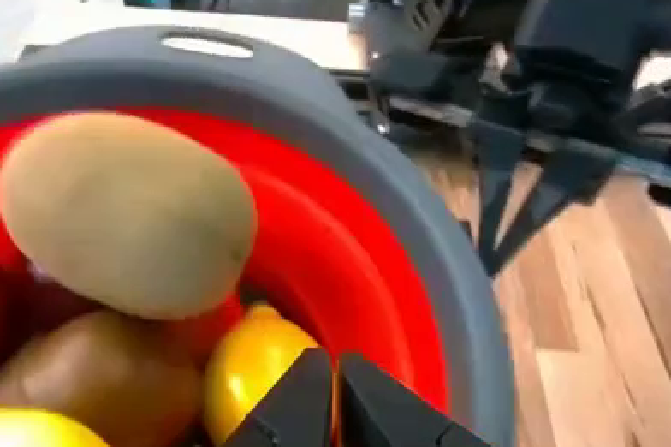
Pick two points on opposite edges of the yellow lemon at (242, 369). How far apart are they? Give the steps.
Physical size ≈ 3.7 cm
Edge pixels: (204, 408), (288, 322)
Apparent size = √((288 - 204)² + (408 - 322)²) = 120 px
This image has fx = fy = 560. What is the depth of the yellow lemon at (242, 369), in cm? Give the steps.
Distance from the camera = focal length · physical size / apparent size = 560 · 3.7 / 120 = 17.3 cm
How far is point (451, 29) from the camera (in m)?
0.397
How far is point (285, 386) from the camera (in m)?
0.088
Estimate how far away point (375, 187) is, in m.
0.166
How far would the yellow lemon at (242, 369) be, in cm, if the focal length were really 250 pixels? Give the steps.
Distance from the camera = focal length · physical size / apparent size = 250 · 3.7 / 120 = 7.7 cm
